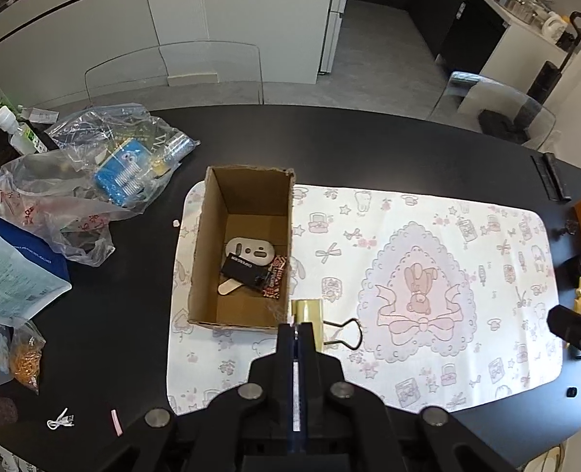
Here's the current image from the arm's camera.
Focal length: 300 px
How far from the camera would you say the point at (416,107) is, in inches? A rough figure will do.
65 inches
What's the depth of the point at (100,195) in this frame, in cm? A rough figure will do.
47 centimeters
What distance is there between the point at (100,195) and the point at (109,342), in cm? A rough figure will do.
27 centimeters
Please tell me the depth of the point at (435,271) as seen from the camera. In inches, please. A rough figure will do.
19 inches
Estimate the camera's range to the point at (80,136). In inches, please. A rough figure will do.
17 inches
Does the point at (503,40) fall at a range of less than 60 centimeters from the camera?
No
